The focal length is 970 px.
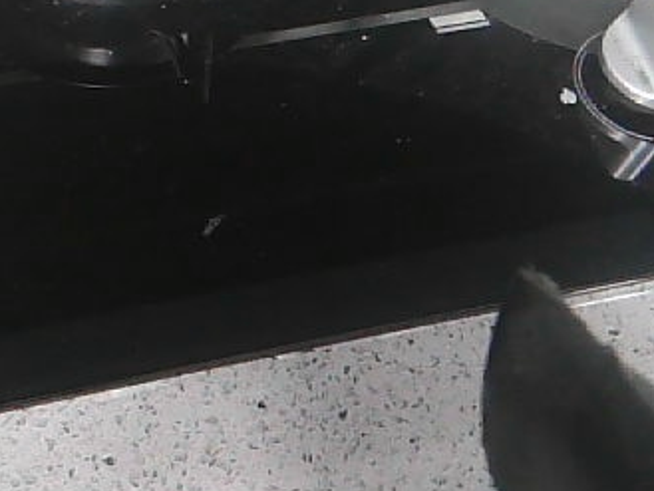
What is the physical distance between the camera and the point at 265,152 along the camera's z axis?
337 millimetres

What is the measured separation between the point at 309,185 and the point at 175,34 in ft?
0.261

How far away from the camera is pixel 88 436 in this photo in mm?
287

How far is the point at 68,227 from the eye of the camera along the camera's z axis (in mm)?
313

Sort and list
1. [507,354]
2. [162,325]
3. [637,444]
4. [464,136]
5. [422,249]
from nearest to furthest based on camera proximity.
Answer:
[637,444]
[507,354]
[162,325]
[422,249]
[464,136]

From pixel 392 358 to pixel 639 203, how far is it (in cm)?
10.5

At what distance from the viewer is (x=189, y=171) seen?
0.329 metres

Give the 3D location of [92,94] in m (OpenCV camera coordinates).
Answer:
(-0.083, -0.053, 0.338)

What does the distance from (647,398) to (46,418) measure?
0.230m

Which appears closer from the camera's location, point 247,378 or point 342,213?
point 247,378

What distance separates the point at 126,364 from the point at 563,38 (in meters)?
0.206

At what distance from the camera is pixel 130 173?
0.326 m

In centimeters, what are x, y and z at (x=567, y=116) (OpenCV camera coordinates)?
(8.6, -4.7, 36.0)

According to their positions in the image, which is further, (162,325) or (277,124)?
(277,124)

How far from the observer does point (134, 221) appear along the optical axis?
318mm

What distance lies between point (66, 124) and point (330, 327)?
0.115 meters

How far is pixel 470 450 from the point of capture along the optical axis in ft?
0.993

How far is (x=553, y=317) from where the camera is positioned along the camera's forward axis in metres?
0.102

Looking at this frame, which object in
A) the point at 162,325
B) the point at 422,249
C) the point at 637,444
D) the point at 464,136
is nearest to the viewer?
the point at 637,444

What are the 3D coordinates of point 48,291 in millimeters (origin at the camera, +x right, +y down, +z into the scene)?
(-87, 15, 302)

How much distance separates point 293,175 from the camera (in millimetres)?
334

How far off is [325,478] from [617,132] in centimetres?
16.3

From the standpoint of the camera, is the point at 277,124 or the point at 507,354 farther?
the point at 277,124
